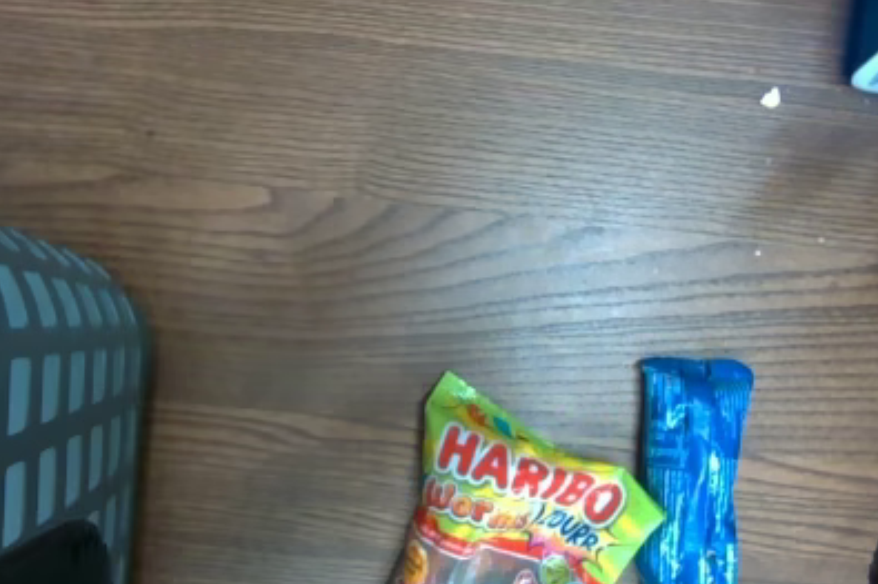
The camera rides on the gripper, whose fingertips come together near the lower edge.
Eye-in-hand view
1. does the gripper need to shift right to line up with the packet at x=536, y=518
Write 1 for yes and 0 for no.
1
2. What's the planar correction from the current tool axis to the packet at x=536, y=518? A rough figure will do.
0.03m right, 0.19m down
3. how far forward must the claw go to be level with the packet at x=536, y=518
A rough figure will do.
0.22m
